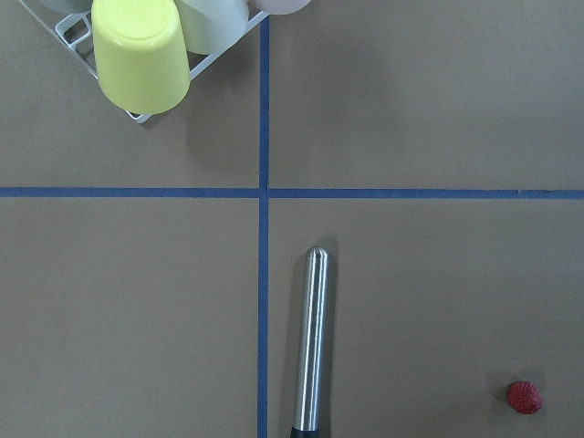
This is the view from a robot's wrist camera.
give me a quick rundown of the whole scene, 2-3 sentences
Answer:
A grey-brown surface is split into sections by straight lines. A white wire rack at the top left holds several pastel cups, including a yellow one. A shiny metal rod with a dark end reaches up from the bottom edge, and a small red raspberry-like object sits at the lower right.
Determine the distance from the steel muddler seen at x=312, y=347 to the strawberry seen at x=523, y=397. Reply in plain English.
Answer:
distance from the steel muddler seen at x=312, y=347 to the strawberry seen at x=523, y=397 is roughly 20.7 cm
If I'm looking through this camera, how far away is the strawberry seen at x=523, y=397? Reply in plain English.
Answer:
The depth of the strawberry seen at x=523, y=397 is 40.4 cm.
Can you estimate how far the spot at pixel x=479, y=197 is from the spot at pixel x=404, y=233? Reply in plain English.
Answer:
The vector from the spot at pixel x=404, y=233 to the spot at pixel x=479, y=197 has a length of 8.7 cm.
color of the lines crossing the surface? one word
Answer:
Blue
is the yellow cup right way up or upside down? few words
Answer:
upside down
